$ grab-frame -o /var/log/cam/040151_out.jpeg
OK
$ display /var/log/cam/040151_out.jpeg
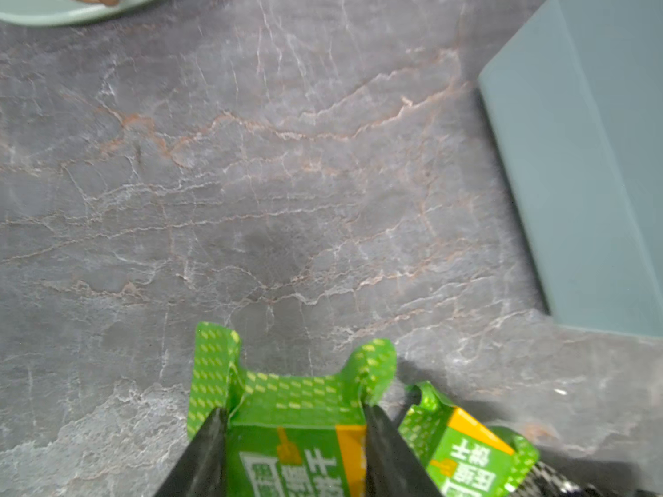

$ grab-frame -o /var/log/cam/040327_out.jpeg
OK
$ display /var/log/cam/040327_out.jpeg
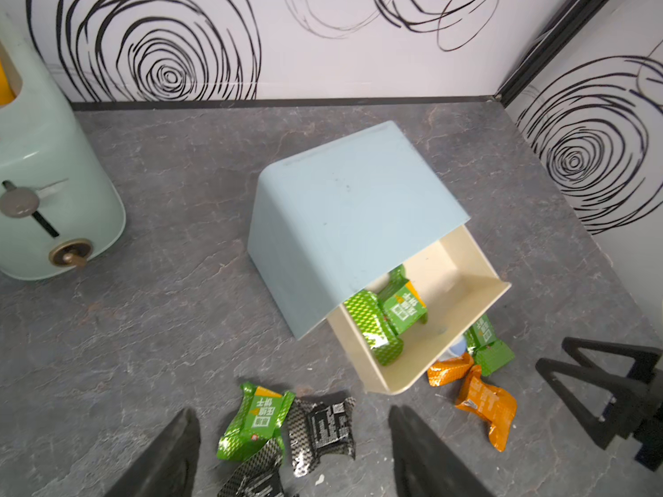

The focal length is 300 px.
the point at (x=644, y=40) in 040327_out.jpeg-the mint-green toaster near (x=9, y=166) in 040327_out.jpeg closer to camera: mint-green toaster near (x=9, y=166) in 040327_out.jpeg
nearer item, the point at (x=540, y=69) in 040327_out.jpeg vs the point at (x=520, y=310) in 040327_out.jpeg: point at (x=520, y=310) in 040327_out.jpeg
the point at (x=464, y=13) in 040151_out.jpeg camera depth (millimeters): 188
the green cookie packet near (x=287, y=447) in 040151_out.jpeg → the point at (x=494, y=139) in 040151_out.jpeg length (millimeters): 180
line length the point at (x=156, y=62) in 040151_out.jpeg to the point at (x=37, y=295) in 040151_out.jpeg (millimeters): 128
